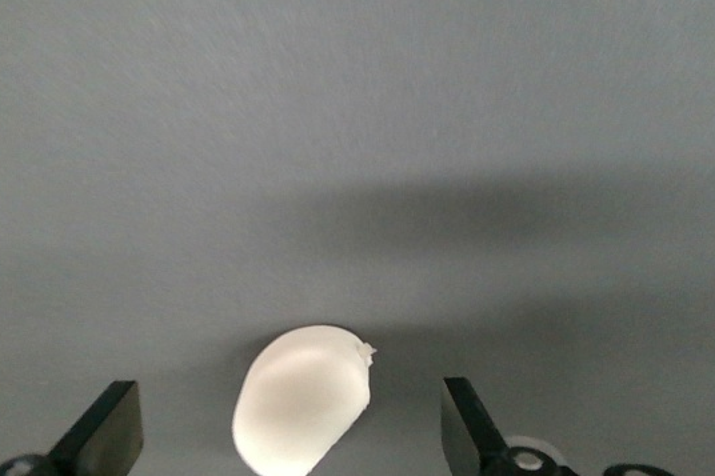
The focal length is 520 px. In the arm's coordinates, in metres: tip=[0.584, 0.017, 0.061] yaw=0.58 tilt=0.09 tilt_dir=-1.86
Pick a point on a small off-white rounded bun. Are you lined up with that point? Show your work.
Small off-white rounded bun: pixel (304, 391)
Spot straight below the gripper: (309, 346)
Error right in the image ≈ -0.001 m
Error up in the image ≈ -0.012 m
Image right, in the arm's axes = (cos(yaw), sin(yaw)) = (cos(0.58), sin(0.58)) = (0.836, 0.548)
Image up, in the arm's axes = (-sin(yaw), cos(yaw)) = (-0.548, 0.836)
Move = error right × image right + error up × image up = -0.001 × (0.836, 0.548) + (-0.012) × (-0.548, 0.836) = (0.006, -0.011) m
Goal = tip + move = (0.584, 0.017) + (0.006, -0.011) = (0.590, 0.006) m
Length of the move = √(0.006² + (-0.011)²) = 0.013 m
Lined up (within 0.02 m)? 0.013 < 0.02, so yes
